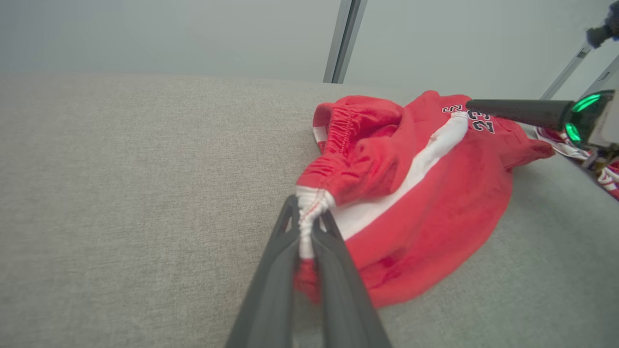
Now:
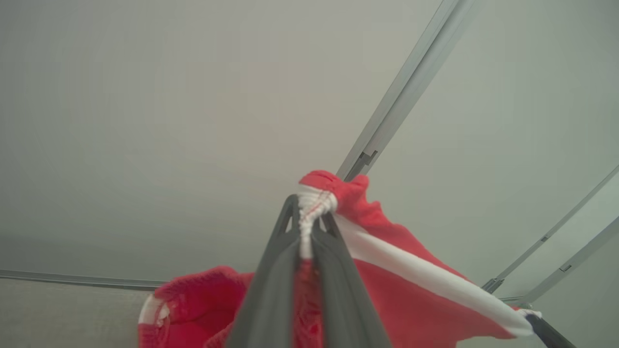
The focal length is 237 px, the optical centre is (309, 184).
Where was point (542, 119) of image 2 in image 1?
out of view
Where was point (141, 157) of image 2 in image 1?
[207, 30]
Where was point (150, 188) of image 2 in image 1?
[218, 54]
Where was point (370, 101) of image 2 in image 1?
out of view
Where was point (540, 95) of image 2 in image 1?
out of view
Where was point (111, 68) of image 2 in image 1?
out of view
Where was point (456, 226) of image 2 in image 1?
[472, 51]
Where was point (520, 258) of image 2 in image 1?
[557, 83]
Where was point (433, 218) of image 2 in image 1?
[445, 46]
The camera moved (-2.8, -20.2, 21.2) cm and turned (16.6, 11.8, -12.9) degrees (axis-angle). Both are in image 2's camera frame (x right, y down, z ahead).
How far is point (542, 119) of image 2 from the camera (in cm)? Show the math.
Match in image 1: out of view, so can't triangulate
Estimated depth: about 53.2 cm
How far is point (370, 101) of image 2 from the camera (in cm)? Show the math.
Match in image 1: out of view, so can't triangulate
Estimated depth: about 40.0 cm
